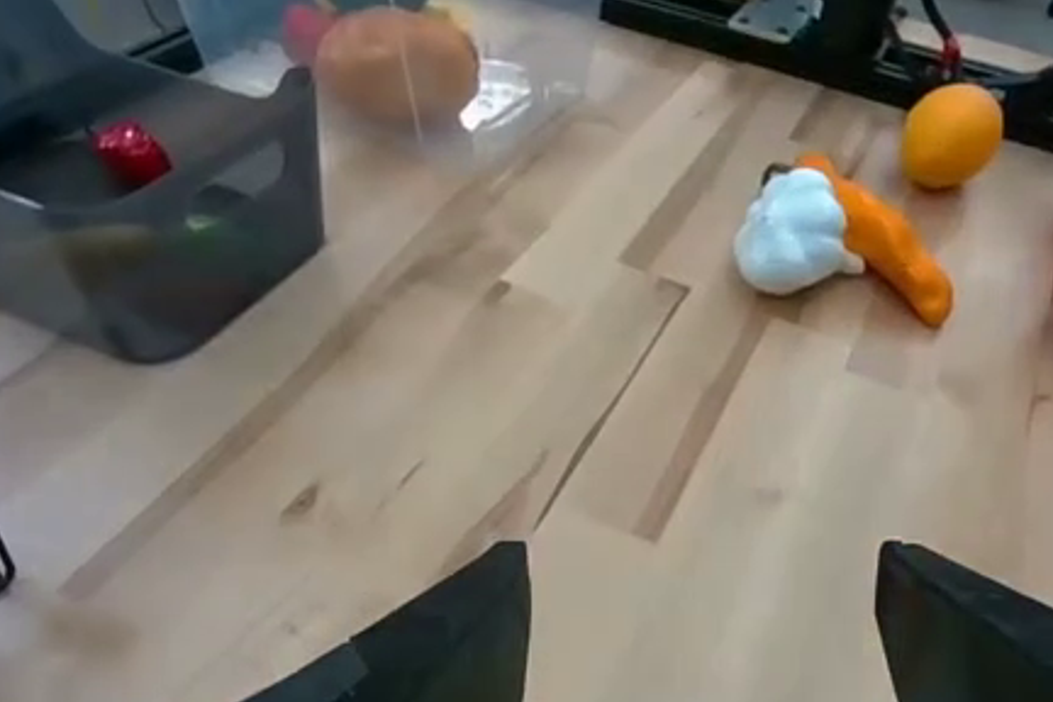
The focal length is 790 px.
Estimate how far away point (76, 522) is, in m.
0.281
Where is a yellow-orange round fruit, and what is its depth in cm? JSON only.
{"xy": [951, 137], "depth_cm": 46.9}
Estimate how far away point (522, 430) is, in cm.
33.3
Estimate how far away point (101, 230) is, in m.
0.279
